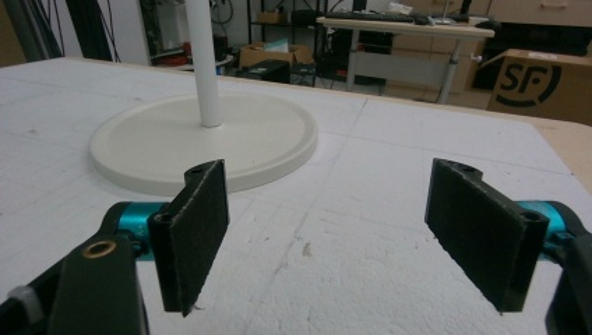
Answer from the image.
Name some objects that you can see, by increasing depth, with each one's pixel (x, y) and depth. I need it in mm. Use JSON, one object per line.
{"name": "white desk", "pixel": [341, 243], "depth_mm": 183}
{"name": "white round stand", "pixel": [148, 148], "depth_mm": 258}
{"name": "brown cardboard box", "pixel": [549, 85], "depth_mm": 1327}
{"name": "black keyboard", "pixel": [337, 14], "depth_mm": 1555}
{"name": "white desk", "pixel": [409, 70], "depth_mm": 1825}
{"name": "brown cardboard box", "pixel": [250, 55], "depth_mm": 2488}
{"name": "black metal shelf", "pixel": [317, 30], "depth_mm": 2788}
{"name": "white desk", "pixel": [221, 64], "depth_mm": 2868}
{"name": "brown cardboard box", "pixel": [261, 17], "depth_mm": 2930}

